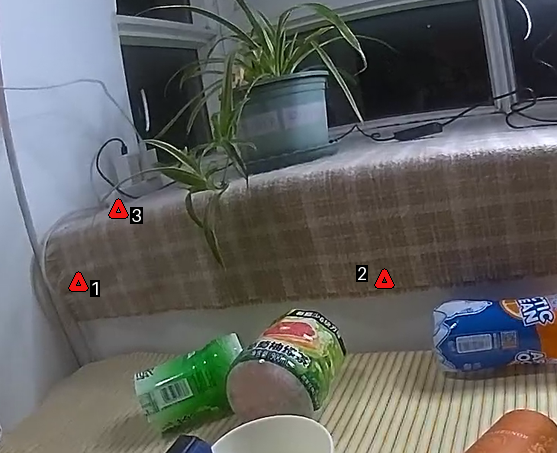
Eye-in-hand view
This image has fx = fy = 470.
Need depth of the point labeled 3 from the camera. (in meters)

0.699 meters

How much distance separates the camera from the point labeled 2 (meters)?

0.463 meters

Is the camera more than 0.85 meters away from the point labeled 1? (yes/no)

no

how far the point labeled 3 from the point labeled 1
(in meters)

0.125 meters

